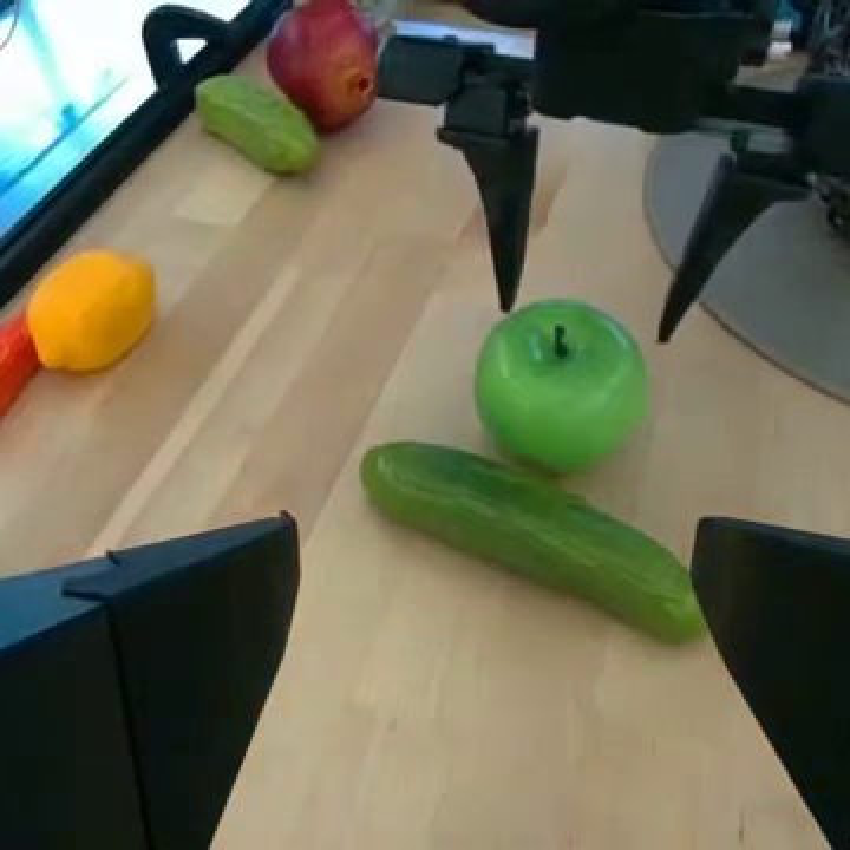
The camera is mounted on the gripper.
**Question:** Camera-to-green apple at 560,381 range in centimeters?
**Answer:** roughly 32.8 cm

**Question:** Camera-to-cucumber at 487,506 range in centimeters?
**Answer:** roughly 32.4 cm

**Question:** Camera-to-red apple at 324,43 range in centimeters?
**Answer:** roughly 50.8 cm

**Question:** Does the green apple at 560,381 measure wider than 10 cm across? (Y/N)
**Answer:** N

